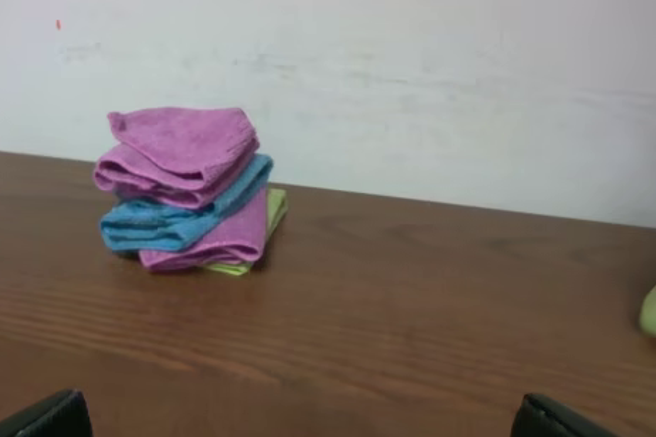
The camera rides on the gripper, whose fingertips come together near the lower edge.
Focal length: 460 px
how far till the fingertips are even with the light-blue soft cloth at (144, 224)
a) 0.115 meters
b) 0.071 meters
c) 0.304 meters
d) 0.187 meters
c) 0.304 meters

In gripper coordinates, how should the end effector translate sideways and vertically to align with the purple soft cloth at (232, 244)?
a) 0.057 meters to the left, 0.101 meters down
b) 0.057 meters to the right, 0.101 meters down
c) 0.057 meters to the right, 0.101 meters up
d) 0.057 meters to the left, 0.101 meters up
a) 0.057 meters to the left, 0.101 meters down

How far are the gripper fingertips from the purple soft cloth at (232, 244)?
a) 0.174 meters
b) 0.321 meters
b) 0.321 meters

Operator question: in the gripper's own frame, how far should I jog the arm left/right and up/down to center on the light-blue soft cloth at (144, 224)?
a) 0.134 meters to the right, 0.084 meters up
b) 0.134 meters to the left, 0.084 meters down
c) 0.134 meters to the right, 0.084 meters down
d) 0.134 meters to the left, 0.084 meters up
b) 0.134 meters to the left, 0.084 meters down

